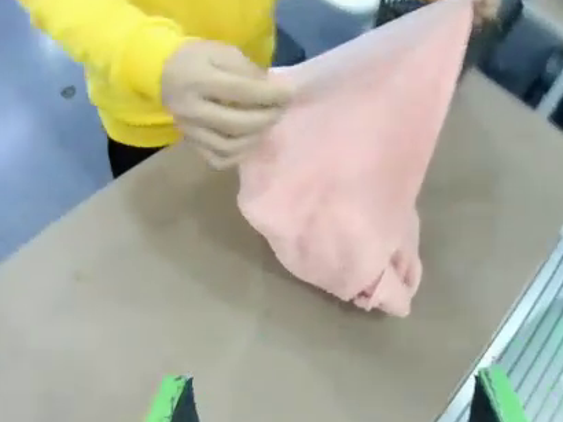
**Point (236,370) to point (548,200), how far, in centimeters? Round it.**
67 centimeters

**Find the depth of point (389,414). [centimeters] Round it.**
61 centimeters

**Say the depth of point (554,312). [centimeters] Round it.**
88 centimeters

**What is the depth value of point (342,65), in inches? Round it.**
21 inches

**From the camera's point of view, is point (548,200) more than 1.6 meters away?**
No

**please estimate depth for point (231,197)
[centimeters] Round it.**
78 centimeters

